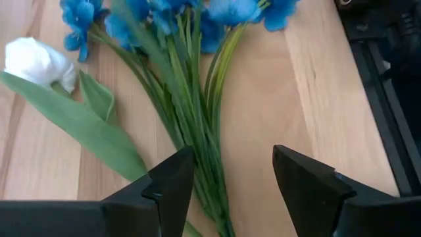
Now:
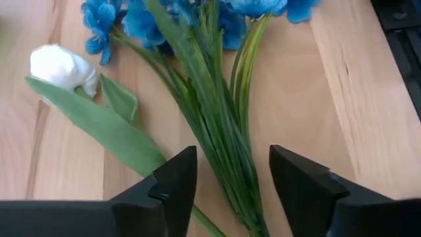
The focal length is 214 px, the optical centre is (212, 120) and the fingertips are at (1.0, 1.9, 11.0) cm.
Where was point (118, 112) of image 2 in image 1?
[95, 109]
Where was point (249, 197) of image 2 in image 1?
[216, 192]
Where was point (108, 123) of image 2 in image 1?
[86, 120]
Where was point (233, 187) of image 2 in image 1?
[202, 184]
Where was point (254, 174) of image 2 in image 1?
[221, 172]
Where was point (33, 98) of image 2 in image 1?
[8, 91]
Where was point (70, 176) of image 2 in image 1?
[44, 174]
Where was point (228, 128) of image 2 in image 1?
[200, 129]
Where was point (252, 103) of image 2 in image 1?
[225, 103]
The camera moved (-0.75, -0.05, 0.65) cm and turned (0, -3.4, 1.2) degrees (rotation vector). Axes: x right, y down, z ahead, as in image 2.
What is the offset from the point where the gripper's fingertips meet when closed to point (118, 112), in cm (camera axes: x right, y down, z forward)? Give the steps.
In image 1: (95, 109)
Lens distortion: small
Without the rotation = (95, 109) rotated by (0, 3.4, -1.2) degrees = (111, 112)
Parallax in x = 111 - 118 = -7 px, too small to triangulate
Depth ≈ 12.1 cm
Right of the camera = (x - centre x) * depth / focal length = (118 - 212) * 12.1 / 214 = -5.3 cm
Down from the camera = (y - centre y) * depth / focal length = (112 - 120) * 12.1 / 214 = -0.5 cm
From the fingertips = (right, down, depth) - fingertips = (-5.3, -0.5, 12.1) - (1.0, 1.9, 11.0) = (-6.3, -2.4, 1.1) cm
Between the fingers? no
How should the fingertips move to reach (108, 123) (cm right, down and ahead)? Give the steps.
In image 1: (86, 120)
Lens distortion: small
Without the rotation = (86, 120) rotated by (0, 3.4, -1.2) degrees = (103, 122)
Parallax in x = 103 - 108 = -5 px, too small to triangulate
Depth ≈ 10.7 cm
Right of the camera = (x - centre x) * depth / focal length = (108 - 212) * 10.7 / 214 = -5.2 cm
Down from the camera = (y - centre y) * depth / focal length = (123 - 120) * 10.7 / 214 = 0.1 cm
From the fingertips = (right, down, depth) - fingertips = (-5.2, 0.1, 10.7) - (1.0, 1.9, 11.0) = (-6.2, -1.8, -0.3) cm
Between the fingers? no
